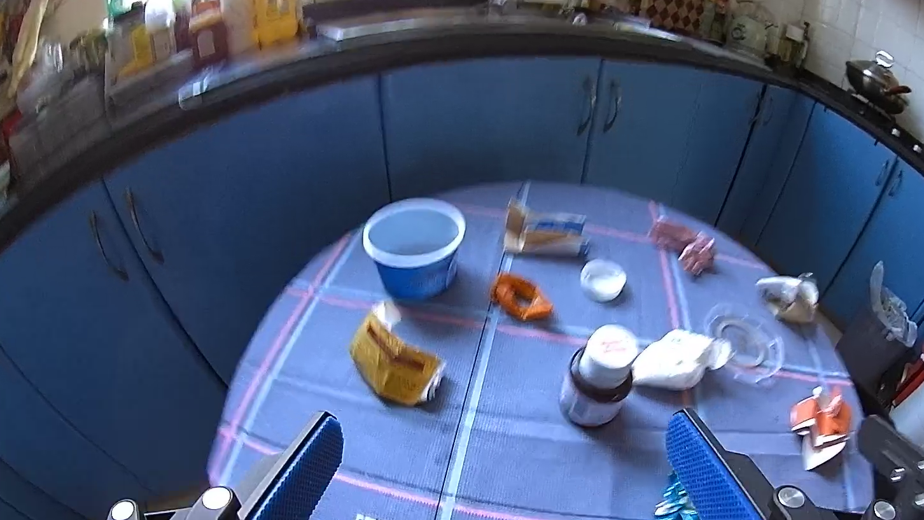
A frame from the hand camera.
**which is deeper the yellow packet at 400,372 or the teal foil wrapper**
yellow packet

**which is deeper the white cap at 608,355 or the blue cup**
blue cup

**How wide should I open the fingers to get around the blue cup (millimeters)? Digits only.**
75

